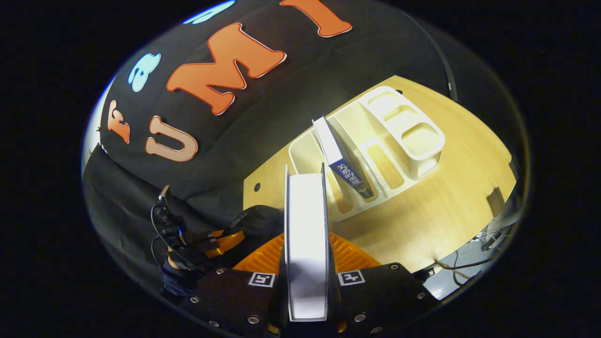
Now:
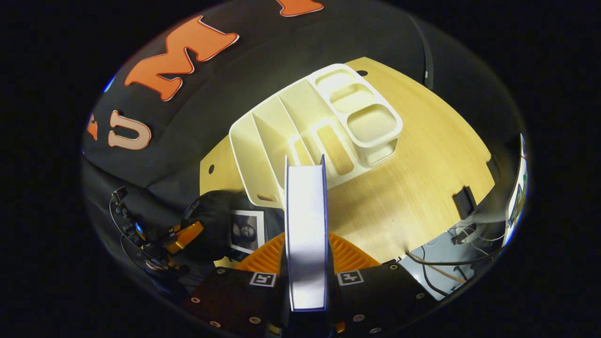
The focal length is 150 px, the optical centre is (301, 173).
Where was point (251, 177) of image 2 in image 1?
hidden
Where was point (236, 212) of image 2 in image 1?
hidden
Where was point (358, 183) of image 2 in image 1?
[408, 195]
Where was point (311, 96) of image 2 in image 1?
[362, 117]
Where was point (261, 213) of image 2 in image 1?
hidden
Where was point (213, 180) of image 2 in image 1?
[258, 197]
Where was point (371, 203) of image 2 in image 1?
[420, 211]
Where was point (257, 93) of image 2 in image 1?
[305, 114]
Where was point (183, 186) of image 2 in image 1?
[223, 203]
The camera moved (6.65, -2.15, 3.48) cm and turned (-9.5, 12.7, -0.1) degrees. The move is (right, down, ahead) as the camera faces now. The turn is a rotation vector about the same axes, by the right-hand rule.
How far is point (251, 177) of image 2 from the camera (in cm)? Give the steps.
Same point in image 1: hidden, so can't triangulate
Estimated depth ≈ 37.0 cm
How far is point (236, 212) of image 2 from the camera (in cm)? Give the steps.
Same point in image 1: hidden, so can't triangulate
Estimated depth ≈ 43.8 cm
